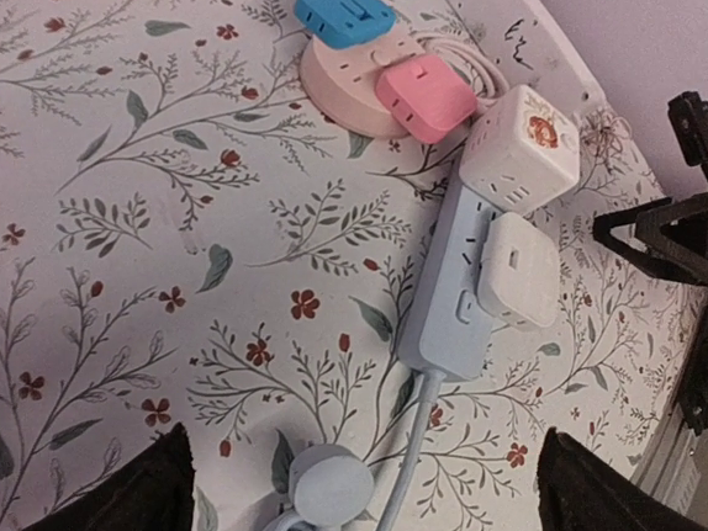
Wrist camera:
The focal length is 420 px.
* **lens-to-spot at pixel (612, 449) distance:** 28 cm
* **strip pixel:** (449, 317)
